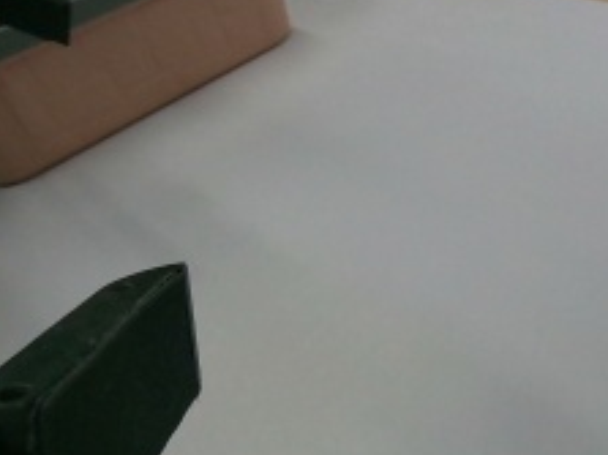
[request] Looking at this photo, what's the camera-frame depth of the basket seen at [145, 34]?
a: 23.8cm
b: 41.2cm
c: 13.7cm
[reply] b
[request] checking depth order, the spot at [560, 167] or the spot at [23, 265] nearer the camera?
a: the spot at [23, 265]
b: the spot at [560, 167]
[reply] b
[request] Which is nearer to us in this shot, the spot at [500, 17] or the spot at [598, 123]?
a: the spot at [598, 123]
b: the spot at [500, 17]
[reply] a
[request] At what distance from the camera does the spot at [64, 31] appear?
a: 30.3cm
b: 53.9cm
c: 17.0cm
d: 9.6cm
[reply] a
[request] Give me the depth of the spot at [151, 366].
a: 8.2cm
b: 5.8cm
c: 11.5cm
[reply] a
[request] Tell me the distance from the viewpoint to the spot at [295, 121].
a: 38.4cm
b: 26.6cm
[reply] a
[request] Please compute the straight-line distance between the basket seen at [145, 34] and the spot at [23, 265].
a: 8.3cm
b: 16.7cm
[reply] b
